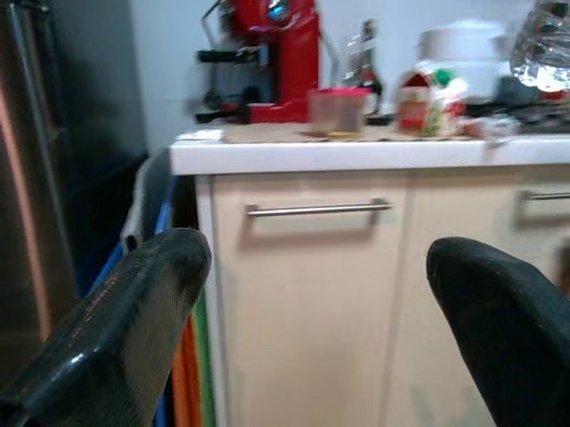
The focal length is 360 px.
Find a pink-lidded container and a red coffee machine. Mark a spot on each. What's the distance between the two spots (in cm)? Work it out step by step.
Pink-lidded container: pixel (335, 107), depth ≈ 48.8 cm
Red coffee machine: pixel (278, 31), depth ≈ 76.6 cm
Gap in the image plane ≈ 25.8 cm
Depth gap = 76.6 - 48.8 = 27.8 cm
Straight-line distance = √(gap in the image plane² + depth gap²) = √(25.8² + 27.8²) = 37.9 cm
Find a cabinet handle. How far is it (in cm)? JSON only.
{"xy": [377, 205], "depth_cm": 51.1}
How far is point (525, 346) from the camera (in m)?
0.063
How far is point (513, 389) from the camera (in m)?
0.067
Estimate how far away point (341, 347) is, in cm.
60.1
